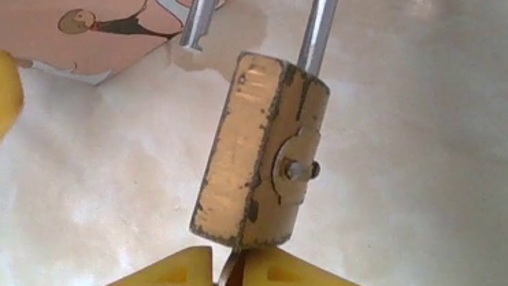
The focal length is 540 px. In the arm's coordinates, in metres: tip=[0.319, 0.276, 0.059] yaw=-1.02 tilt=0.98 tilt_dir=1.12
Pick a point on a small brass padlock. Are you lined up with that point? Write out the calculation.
Small brass padlock: at (262, 151)
Going straight down, the gripper lands at: (345, 262)
Offset right in the picture ≈ 0.020 m (measured parallel to the ground, though from here the point appears left of the landing spot)
Offset up in the picture ≈ 0.017 m
Picture right, in the arm's axes = (cos(yaw), sin(yaw)) = (cos(-1.02), sin(-1.02)) = (0.523, -0.852)
Picture up, in the arm's axes = (-sin(yaw), cos(yaw)) = (0.852, 0.523)
Move = offset right × picture right + offset up × picture up = 0.020 × (0.523, -0.852) + 0.017 × (0.852, 0.523) = (0.025, -0.008) m
New position = tip + move = (0.319, 0.276) + (0.025, -0.008) = (0.344, 0.268) m
Distance to move = √(0.025² + (-0.008)²) = 0.026 m
Lined up (within 0.02 m)? 0.026 ≥ 0.02, so no
